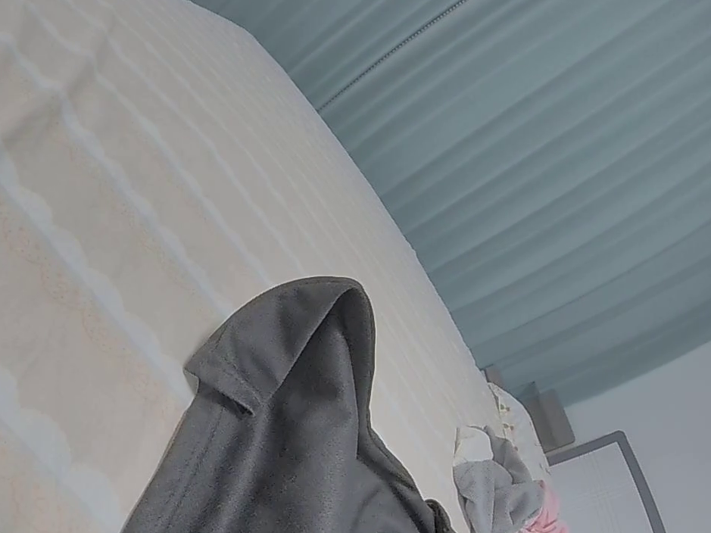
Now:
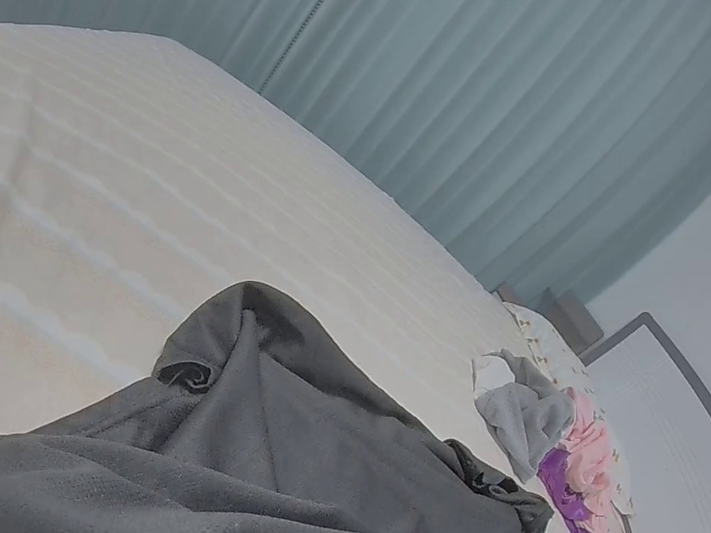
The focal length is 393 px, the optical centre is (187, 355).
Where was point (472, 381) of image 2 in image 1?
[453, 448]
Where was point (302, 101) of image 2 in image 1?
[353, 134]
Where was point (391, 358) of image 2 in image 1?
[391, 402]
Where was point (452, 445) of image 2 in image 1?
[432, 507]
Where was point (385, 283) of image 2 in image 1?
[397, 328]
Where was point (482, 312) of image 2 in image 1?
[471, 385]
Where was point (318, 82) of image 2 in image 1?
[375, 120]
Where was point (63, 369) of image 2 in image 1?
[72, 305]
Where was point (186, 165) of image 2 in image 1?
[242, 148]
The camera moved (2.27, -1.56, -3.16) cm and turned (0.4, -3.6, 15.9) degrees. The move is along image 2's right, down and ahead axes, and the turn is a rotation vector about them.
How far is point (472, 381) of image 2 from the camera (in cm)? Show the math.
In image 1: (453, 448)
Lens distortion: too large to triangulate
Depth by eye ~ 53.1 cm
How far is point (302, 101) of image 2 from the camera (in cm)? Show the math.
In image 1: (353, 134)
Lens distortion: too large to triangulate
Depth by eye ~ 128.8 cm
